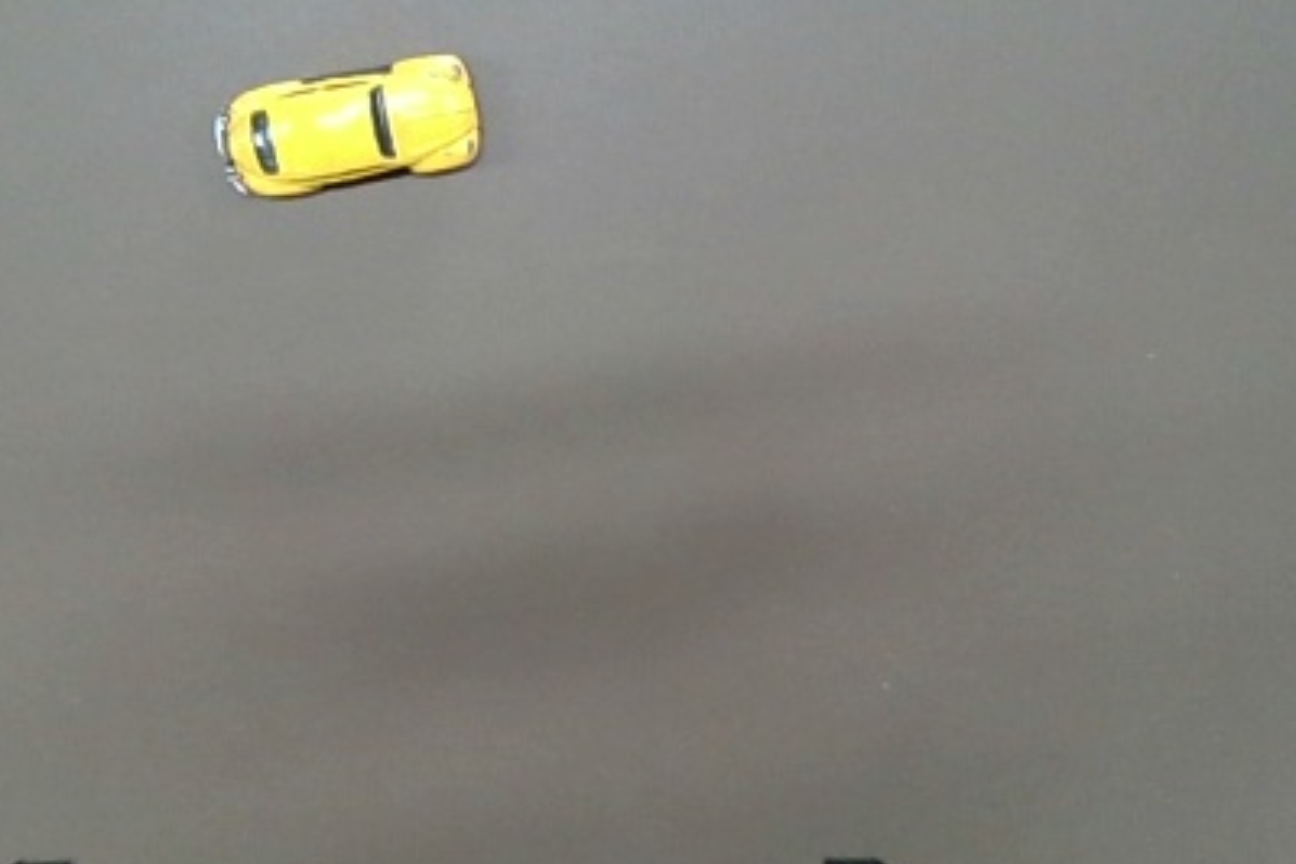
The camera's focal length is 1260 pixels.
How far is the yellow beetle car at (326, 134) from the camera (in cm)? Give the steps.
True size ≈ 11.1 cm
Edge pixels: (218, 155), (476, 105)
Size in the image = sqrt((476 - 218)^2 + (155 - 105)^2) = 263 px
Depth = focal length * true size / size in the image = 1260 * 11.1 / 263 = 53.2 cm
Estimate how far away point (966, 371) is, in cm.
56.9
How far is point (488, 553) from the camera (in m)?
0.589
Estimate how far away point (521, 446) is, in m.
0.576
